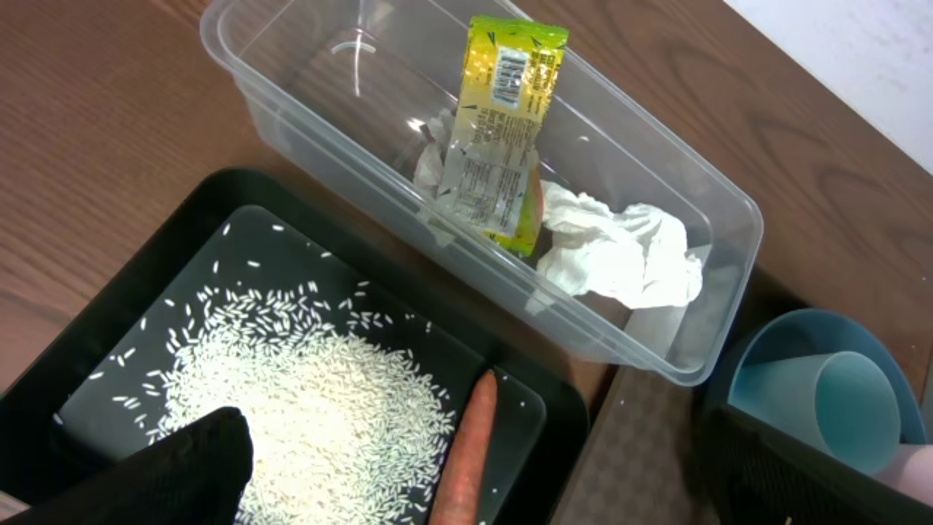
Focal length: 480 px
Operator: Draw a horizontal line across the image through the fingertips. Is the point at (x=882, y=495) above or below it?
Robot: In the image, the point at (x=882, y=495) is below the fingertips.
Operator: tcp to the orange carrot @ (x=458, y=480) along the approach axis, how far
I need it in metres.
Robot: 0.126 metres.
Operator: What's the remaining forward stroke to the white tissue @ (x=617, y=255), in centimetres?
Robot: The white tissue @ (x=617, y=255) is 20.8 centimetres ahead.
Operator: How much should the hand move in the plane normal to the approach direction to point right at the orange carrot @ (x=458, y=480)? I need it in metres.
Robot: The gripper should go 0.006 metres left and 0.169 metres down.
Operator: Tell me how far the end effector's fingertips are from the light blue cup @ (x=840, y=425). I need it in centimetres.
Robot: Estimated at 35.3 centimetres.
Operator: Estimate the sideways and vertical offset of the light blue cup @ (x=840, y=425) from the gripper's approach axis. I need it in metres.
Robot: Shift 0.257 metres right and 0.171 metres down.
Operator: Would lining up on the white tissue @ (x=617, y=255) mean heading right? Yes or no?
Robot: yes
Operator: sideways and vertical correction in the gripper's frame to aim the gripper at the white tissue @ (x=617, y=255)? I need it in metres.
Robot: The alignment correction needed for the white tissue @ (x=617, y=255) in the gripper frame is 0.096 metres right and 0.059 metres down.
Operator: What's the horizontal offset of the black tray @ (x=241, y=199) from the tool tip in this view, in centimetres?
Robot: I'd say 13.9 centimetres left.
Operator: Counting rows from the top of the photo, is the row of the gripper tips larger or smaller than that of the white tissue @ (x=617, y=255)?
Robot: The row number is larger for the gripper tips.
